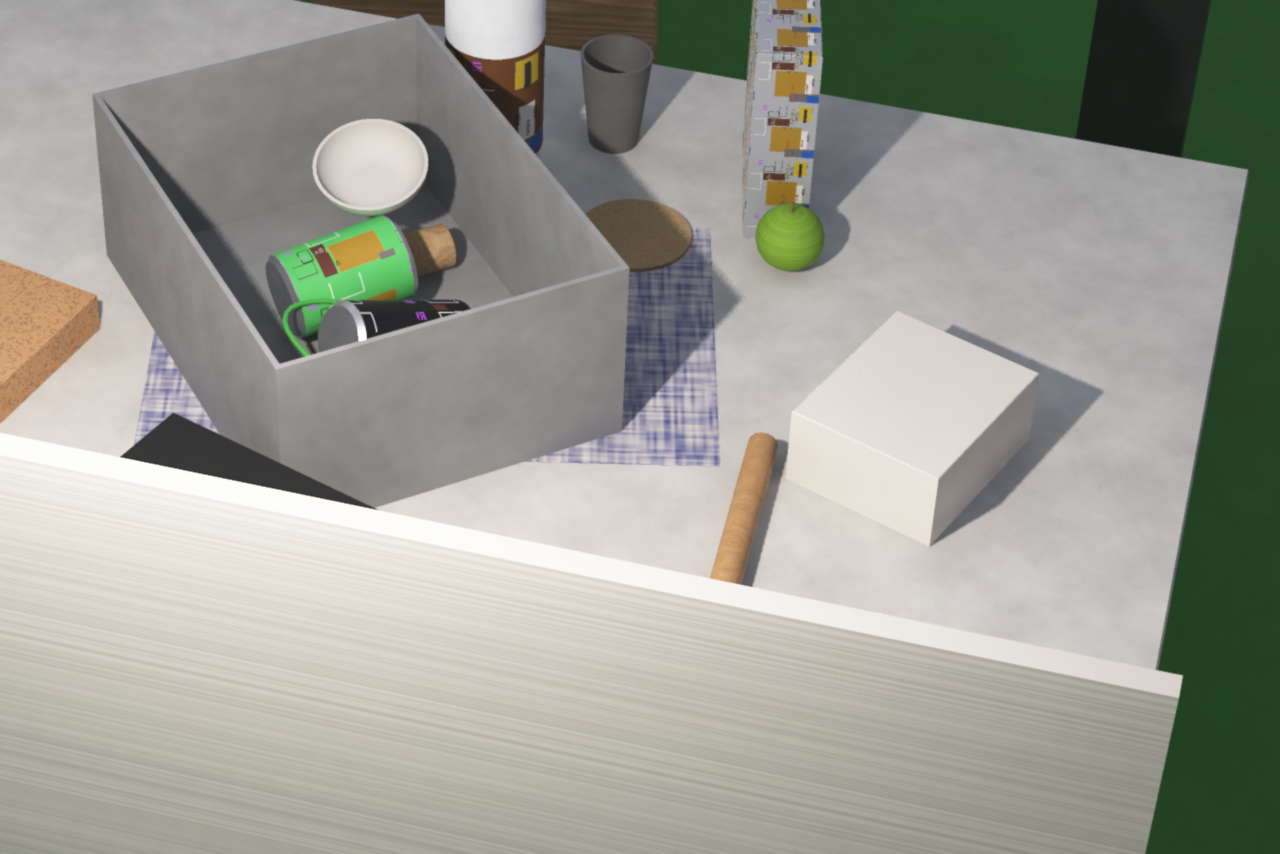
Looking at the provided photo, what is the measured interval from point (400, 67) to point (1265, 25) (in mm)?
2412

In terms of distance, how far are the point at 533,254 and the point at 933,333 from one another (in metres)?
0.343

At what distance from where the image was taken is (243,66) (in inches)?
104.28

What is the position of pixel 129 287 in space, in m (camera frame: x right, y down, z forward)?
(-0.439, -0.120, 2.667)

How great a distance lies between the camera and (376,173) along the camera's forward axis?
265.5 centimetres

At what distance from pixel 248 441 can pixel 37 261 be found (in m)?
0.356

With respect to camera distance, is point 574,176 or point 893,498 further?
point 574,176

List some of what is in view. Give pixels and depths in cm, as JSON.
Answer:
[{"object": "can", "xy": [342, 271], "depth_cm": 257.1}]

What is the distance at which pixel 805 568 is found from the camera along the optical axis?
8.003 feet

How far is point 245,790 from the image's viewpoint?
218.0 centimetres

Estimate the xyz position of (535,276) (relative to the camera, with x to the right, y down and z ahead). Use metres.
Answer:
(-0.088, -0.127, 2.620)

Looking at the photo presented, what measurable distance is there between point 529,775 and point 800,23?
2.790 ft

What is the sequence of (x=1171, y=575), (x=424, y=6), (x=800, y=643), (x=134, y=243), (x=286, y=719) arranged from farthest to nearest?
(x=424, y=6), (x=134, y=243), (x=1171, y=575), (x=286, y=719), (x=800, y=643)

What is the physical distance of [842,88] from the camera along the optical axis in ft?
15.200

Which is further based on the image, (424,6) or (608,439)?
(424,6)

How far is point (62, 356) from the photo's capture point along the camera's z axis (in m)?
2.588

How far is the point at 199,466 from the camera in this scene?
2.368 meters

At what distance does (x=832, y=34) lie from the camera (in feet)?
15.562
